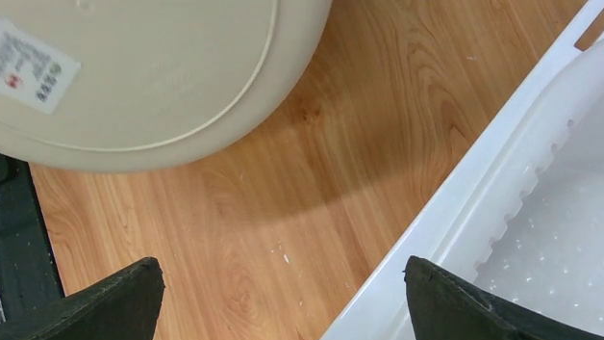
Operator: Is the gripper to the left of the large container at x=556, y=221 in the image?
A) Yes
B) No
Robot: A
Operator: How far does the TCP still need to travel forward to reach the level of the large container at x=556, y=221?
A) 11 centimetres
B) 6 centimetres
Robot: A
